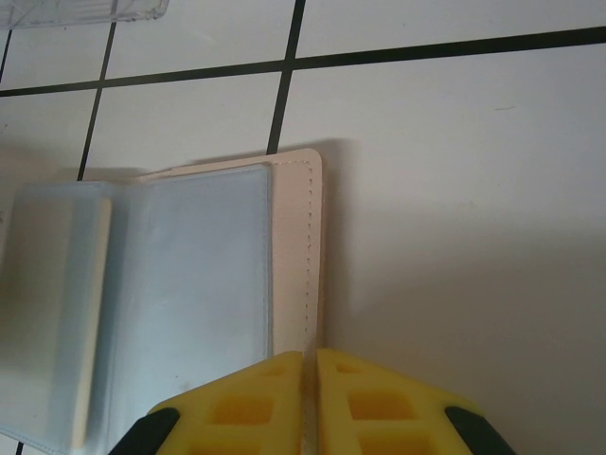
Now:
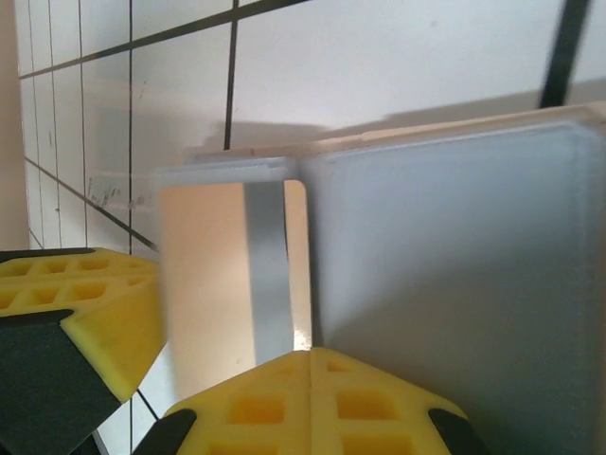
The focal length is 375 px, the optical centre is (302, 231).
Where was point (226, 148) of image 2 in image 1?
[78, 181]
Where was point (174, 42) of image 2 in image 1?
[44, 97]
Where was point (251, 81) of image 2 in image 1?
[106, 132]
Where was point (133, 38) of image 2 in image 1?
[1, 88]
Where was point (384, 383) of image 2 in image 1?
on the gripper
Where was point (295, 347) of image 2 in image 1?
moved
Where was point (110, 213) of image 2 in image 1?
out of view
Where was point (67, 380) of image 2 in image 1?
out of view
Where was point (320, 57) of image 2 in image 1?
[157, 120]
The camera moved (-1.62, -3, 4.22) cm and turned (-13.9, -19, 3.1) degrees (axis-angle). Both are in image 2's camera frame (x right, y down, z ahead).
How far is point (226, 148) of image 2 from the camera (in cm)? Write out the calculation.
In image 1: (78, 181)
Lens distortion: small
Without the rotation = (78, 181) rotated by (13.9, 19, -3.1) degrees = (212, 104)
Disparity in y = 104 - 148 = -44 px
Pixels from centre = 104 - 231 = -127 px
Depth = (focal length × move down - pixels from centre × move ahead) / disparity = (375 × (-3) - (-127) × 4.22) / (-44) = (-1125 - (-535.94)) / (-44) = -589.06 / (-44) = 13.4 cm
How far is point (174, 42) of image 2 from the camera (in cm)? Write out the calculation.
In image 1: (44, 97)
Lens distortion: small
Without the rotation = (44, 97) rotated by (13.9, 19, -3.1) degrees = (172, 25)
Disparity in y = 25 - 42 = -17 px
Pixels from centre = 25 - 231 = -206 px
Depth = (focal length × move down - pixels from centre × move ahead) / disparity = (375 × (-3) - (-206) × 4.22) / (-17) = (-1125 - (-869.32)) / (-17) = -255.68 / (-17) = 15.0 cm
